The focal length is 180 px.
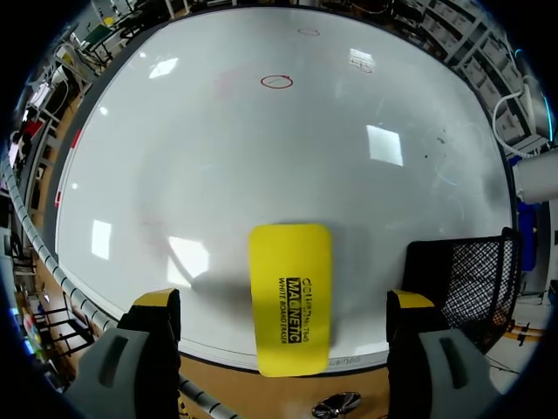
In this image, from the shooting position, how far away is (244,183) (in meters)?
0.138

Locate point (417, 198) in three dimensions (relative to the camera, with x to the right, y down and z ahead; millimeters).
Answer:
(129, -15, 144)

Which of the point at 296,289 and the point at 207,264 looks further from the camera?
the point at 207,264

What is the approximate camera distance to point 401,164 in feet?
0.486

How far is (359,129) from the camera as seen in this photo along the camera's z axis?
0.151 metres

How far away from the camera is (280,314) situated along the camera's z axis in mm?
100

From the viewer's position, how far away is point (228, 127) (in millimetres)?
146

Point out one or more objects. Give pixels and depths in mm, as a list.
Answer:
- eraser (290, 297): 102 mm

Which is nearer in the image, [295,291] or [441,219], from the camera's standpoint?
[295,291]

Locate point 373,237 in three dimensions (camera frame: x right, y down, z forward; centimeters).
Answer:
(7.3, 2.0, 13.6)

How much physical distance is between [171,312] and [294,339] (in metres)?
0.075

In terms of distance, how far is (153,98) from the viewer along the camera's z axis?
151 millimetres

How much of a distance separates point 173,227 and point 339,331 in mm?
160

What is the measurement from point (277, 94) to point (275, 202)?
0.109 metres

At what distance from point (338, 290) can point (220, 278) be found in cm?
9.1

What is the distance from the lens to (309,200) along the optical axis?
138mm

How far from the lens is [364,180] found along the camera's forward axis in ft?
0.469
